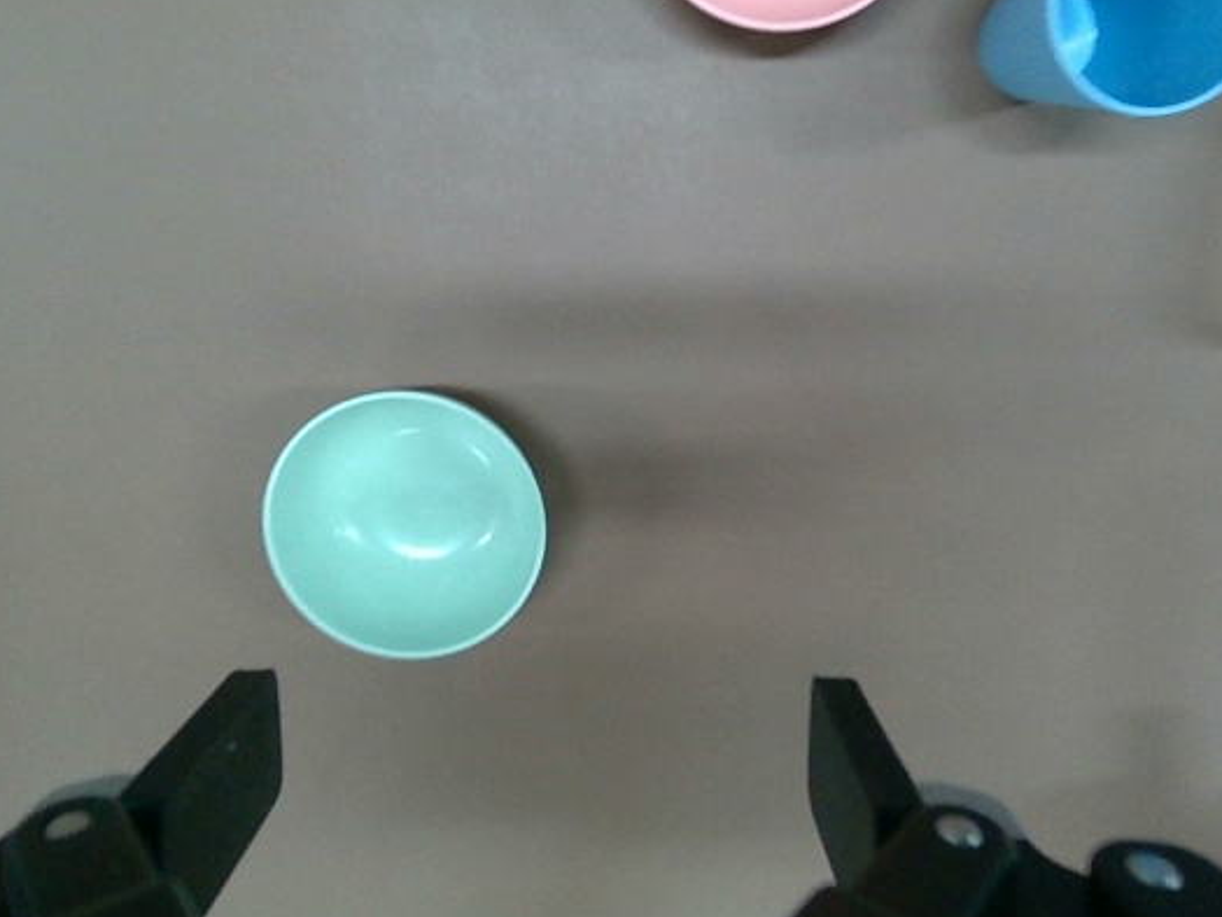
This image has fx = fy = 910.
- Quick check: width of the green bowl at <404, 526> in cm? Round it. Use a full sentence.
- The span of the green bowl at <404, 526> from edge to edge is 14 centimeters.
